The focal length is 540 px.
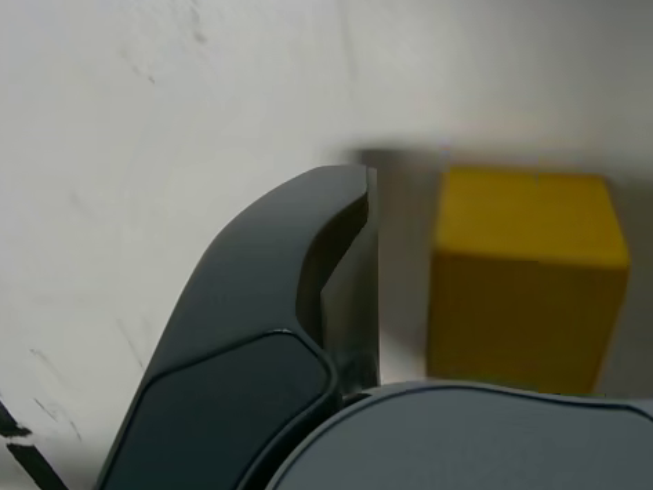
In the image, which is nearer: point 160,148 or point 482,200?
point 482,200

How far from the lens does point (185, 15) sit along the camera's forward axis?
133mm

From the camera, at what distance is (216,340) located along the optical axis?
0.076 meters

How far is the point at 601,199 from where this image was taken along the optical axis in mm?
122

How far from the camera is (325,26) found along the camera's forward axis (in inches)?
4.96

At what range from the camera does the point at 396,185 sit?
147 mm

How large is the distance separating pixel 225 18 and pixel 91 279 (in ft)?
0.378

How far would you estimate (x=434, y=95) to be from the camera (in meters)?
0.129

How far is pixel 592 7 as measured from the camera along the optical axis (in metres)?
0.109

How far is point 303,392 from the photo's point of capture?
68 mm

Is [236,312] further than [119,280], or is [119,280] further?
[119,280]

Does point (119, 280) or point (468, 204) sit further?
point (119, 280)

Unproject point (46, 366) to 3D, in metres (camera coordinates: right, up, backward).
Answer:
(-0.122, -0.053, -0.242)

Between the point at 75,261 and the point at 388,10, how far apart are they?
142 millimetres

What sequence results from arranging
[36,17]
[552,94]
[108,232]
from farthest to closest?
[108,232], [36,17], [552,94]

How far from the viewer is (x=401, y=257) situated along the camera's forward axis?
0.528 ft

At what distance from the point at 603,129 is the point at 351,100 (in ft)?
0.201

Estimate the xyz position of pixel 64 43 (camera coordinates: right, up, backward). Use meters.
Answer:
(-0.069, 0.053, -0.145)

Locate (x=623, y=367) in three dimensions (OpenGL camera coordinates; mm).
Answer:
(95, -39, -166)

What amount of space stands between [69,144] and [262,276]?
0.361 ft

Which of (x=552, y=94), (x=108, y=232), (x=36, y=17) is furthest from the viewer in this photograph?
(x=108, y=232)

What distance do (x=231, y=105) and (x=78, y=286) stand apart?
4.11 inches

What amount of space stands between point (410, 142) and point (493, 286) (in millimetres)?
46
